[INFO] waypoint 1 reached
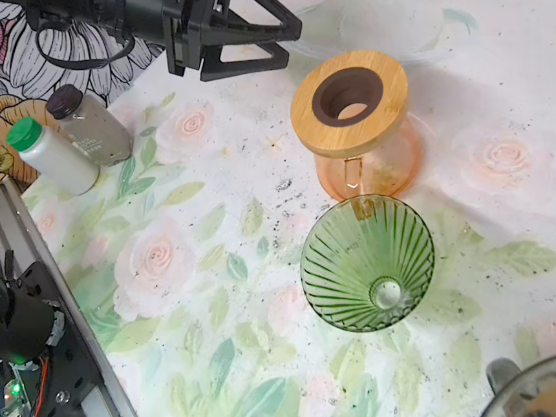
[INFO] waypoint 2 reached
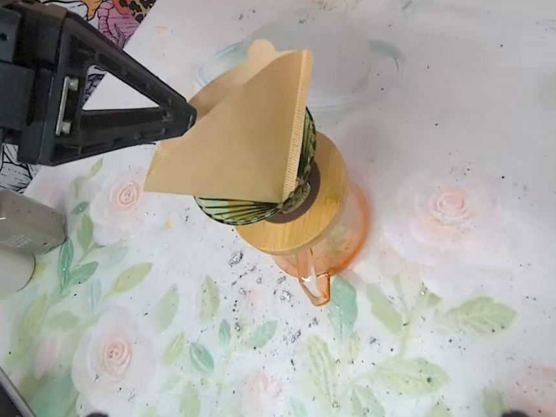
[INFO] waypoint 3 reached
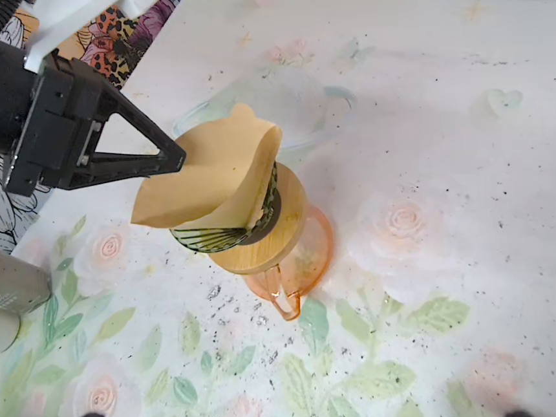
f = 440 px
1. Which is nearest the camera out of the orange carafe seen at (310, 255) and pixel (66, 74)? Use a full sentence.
Of the two, the orange carafe seen at (310, 255) and pixel (66, 74), the one nearest the camera is pixel (66, 74).
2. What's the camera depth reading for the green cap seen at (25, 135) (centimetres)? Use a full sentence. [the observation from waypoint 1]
The camera sees the green cap seen at (25, 135) at a depth of 53.5 cm.
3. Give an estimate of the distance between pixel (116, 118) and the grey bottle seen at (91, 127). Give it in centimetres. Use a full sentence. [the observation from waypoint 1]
In the real scene, pixel (116, 118) and the grey bottle seen at (91, 127) are separated by 4.8 cm, point to point.
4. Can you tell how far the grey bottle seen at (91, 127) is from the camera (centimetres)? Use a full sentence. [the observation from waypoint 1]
The grey bottle seen at (91, 127) sits 56.0 cm from the camera.
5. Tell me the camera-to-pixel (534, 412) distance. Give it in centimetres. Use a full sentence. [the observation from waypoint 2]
Relative to the camera, pixel (534, 412) sits at a depth of 30.9 cm.
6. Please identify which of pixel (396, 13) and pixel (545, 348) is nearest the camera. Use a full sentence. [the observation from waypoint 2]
When pixel (396, 13) and pixel (545, 348) are compared by distance to the camera, the closer is pixel (545, 348).
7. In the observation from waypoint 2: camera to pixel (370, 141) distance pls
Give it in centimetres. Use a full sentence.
Pixel (370, 141) appears at a camera distance of 43.9 cm.
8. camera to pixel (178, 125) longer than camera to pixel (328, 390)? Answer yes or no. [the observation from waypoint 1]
yes
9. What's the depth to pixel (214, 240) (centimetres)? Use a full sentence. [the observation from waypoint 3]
Seen from the camera, pixel (214, 240) lies at a depth of 32.7 cm.
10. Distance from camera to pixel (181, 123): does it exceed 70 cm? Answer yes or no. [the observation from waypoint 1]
no
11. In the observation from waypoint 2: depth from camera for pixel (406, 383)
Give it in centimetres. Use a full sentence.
The estimated depth of pixel (406, 383) from the camera is 35.2 cm.
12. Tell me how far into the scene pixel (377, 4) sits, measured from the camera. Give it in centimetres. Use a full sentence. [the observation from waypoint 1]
The camera sees pixel (377, 4) at a depth of 54.4 cm.
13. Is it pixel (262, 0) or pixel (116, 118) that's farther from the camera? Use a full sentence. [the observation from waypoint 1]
Looking at pixel (262, 0) and pixel (116, 118), the one further back is pixel (116, 118).
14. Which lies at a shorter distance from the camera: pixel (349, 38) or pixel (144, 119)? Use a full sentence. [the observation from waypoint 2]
Between pixel (349, 38) and pixel (144, 119), the one closer to the camera is pixel (144, 119).
